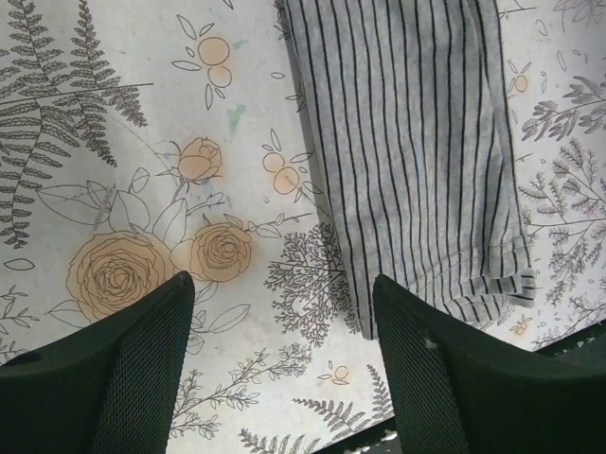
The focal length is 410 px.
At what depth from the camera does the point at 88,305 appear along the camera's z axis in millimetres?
156

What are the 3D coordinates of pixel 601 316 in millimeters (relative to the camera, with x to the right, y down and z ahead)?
(211, 63, 290)

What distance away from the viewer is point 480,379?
68mm

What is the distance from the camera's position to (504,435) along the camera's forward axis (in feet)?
0.203

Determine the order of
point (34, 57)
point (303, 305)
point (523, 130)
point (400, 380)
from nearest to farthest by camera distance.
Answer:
point (400, 380) < point (34, 57) < point (303, 305) < point (523, 130)

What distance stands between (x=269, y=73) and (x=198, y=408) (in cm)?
15.0

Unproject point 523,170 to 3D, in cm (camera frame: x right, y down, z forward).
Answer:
(12.8, -3.3, 23.9)

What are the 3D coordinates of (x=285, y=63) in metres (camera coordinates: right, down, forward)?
(-0.008, -0.070, 0.175)

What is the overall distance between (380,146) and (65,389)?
158 mm

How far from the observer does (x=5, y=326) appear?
0.145 metres

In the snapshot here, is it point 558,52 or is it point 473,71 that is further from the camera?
point 558,52

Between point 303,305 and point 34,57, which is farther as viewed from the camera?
point 303,305

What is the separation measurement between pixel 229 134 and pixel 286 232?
50mm

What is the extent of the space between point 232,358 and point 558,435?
148 millimetres

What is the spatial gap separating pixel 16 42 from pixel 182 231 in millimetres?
87

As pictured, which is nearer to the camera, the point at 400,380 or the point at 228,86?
the point at 400,380

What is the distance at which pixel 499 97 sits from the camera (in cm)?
18.7

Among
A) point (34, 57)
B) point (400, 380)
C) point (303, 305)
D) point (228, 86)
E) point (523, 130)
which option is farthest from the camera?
point (523, 130)

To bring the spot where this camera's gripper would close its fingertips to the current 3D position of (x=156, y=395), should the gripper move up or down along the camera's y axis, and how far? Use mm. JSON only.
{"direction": "down", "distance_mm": 25}

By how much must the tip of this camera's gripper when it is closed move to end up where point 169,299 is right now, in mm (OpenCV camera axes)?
(-32, 1, -31)

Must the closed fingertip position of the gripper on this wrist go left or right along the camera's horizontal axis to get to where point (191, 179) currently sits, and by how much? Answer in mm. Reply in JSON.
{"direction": "left", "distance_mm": 39}

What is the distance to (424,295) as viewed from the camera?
208mm

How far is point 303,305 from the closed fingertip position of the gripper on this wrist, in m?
0.048

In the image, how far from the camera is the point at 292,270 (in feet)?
0.620

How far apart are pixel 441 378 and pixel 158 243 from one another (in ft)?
0.394

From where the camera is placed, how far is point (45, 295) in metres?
0.149

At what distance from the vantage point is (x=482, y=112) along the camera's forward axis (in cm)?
18.7
